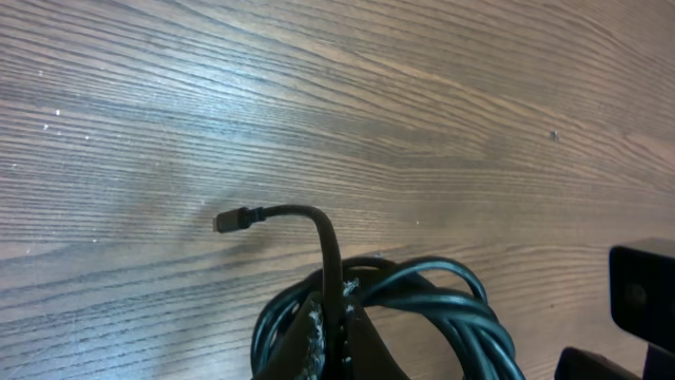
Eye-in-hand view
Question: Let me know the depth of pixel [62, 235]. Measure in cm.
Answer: About 20.8 centimetres.

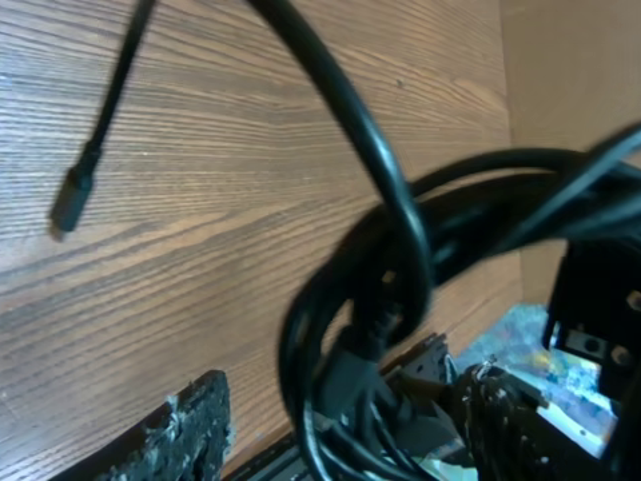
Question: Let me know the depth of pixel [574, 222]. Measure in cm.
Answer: About 7.2 centimetres.

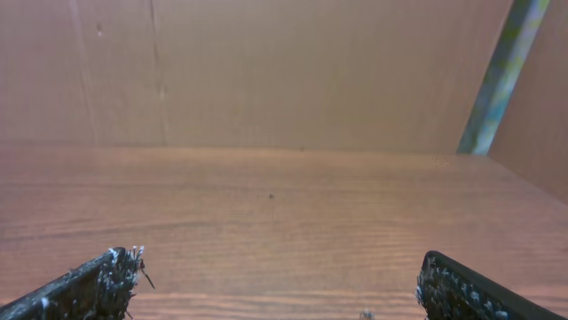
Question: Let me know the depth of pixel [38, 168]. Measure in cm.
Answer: About 50.3 centimetres.

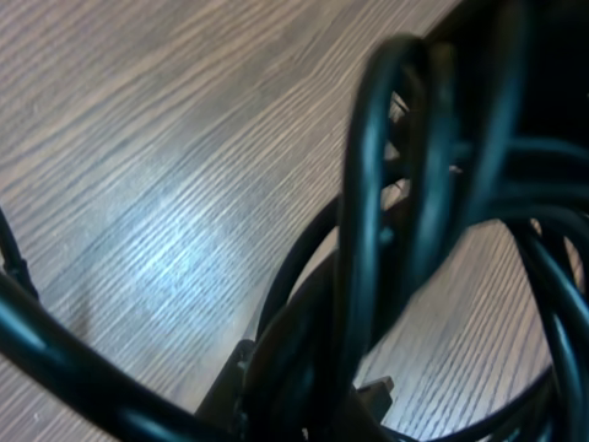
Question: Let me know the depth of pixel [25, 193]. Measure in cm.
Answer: About 22.7 centimetres.

